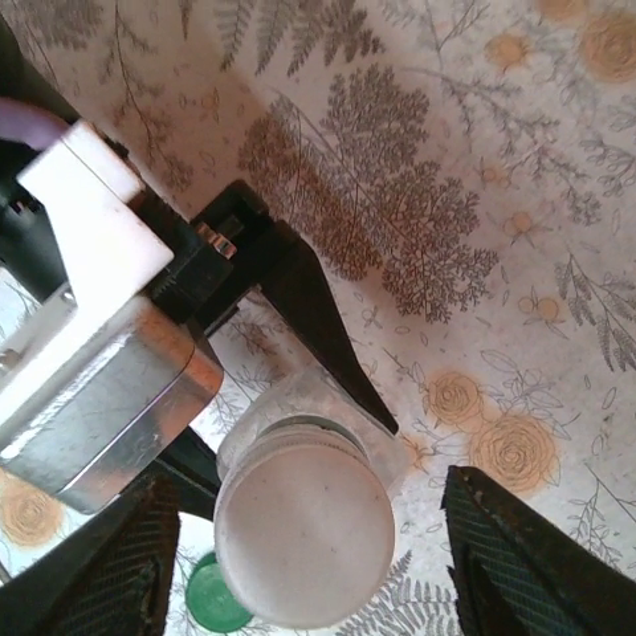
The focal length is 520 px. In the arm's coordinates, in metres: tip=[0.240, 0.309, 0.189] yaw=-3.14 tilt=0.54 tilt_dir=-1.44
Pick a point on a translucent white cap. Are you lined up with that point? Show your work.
Translucent white cap: pixel (302, 530)
Spot straight below the gripper: (315, 484)
Error right in the picture: about -0.002 m
Error up in the picture: about -0.009 m
Picture right, in the arm's axes = (cos(yaw), sin(yaw)) = (cos(-3.14), sin(-3.14)) = (-1.000, -0.002)
Picture up, in the arm's axes = (-sin(yaw), cos(yaw)) = (0.002, -1.000)
Move = error right * picture right + error up * picture up = -0.002 * (-1.000, -0.002) + (-0.009) * (0.002, -1.000) = (0.002, 0.009) m
Target = tip + move = (0.240, 0.309) + (0.002, 0.009) = (0.242, 0.318) m
Length of the move = sqrt(0.002^2 + 0.009^2) = 0.009 m
Lined up (within 0.02 m)? 0.009 < 0.02, so yes
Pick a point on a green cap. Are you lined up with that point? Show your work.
Green cap: pixel (213, 599)
Spot straight below the gripper: (315, 484)
Error right in the picture: about -0.066 m
Error up in the picture: about -0.101 m
Picture right, in the arm's axes = (cos(yaw), sin(yaw)) = (cos(-3.14), sin(-3.14)) = (-1.000, -0.002)
Picture up, in the arm's axes = (-sin(yaw), cos(yaw)) = (0.002, -1.000)
Move = error right * picture right + error up * picture up = -0.066 * (-1.000, -0.002) + (-0.101) * (0.002, -1.000) = (0.066, 0.101) m
Target = tip + move = (0.240, 0.309) + (0.066, 0.101) = (0.306, 0.410) m
Length of the move = sqrt(0.066^2 + 0.101^2) = 0.121 m
Lined up (within 0.02 m)? 0.121 >= 0.02, so no
